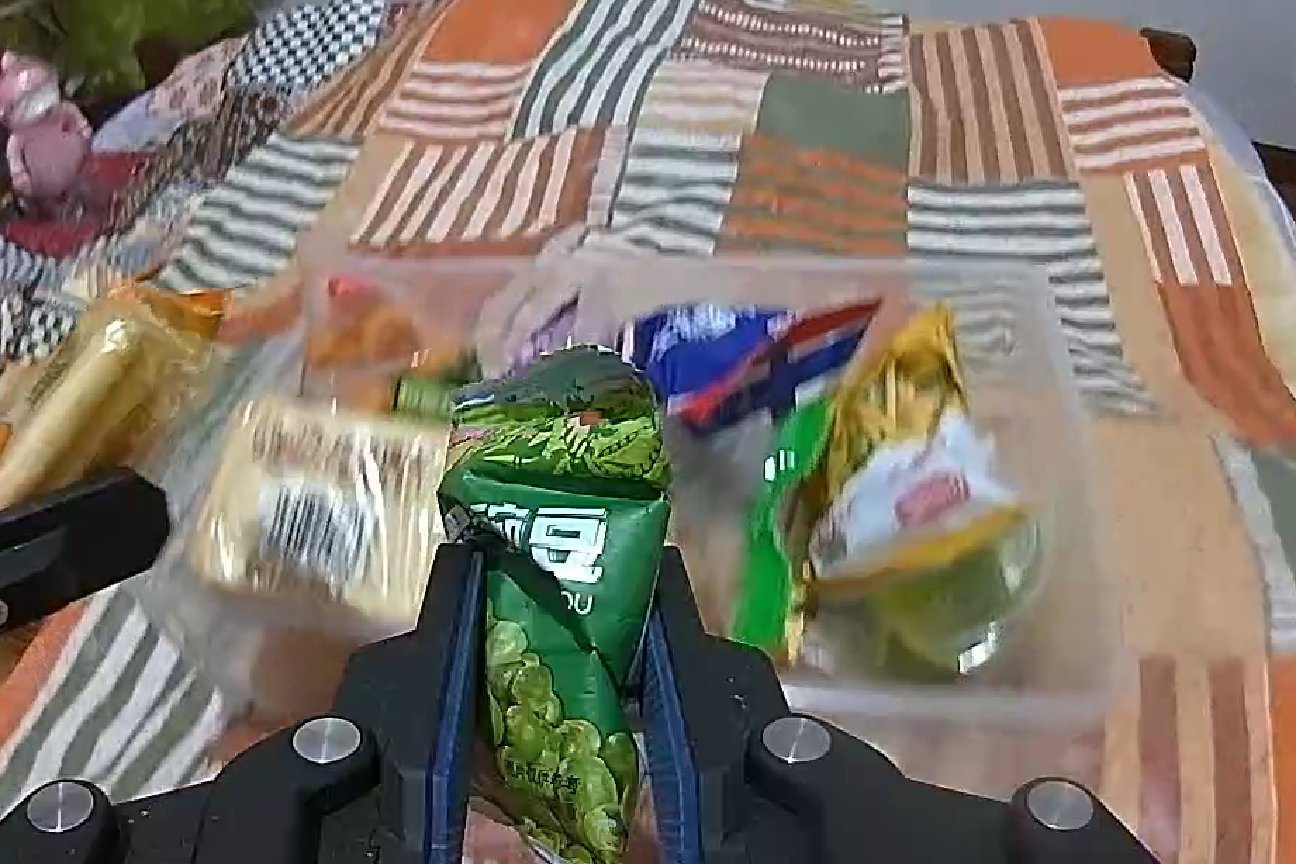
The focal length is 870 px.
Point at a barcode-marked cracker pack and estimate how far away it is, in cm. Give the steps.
Pixel: (321, 501)
Edge pixels: (284, 622), (347, 410)
Apparent span = sqrt((347 - 284)^2 + (622 - 410)^2) = 221 px
Physical span: about 5.7 cm
Distance = focal length * physical span / apparent span = 870 * 5.7 / 221 = 22.4 cm
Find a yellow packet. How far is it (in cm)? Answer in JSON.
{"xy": [911, 474], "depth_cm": 19.0}
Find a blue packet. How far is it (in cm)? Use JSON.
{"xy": [743, 349], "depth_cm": 23.8}
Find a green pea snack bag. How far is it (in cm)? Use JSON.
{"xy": [564, 559], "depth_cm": 9.7}
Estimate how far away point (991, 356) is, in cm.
25.2
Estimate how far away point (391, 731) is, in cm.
7.8
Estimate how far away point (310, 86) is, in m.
1.019
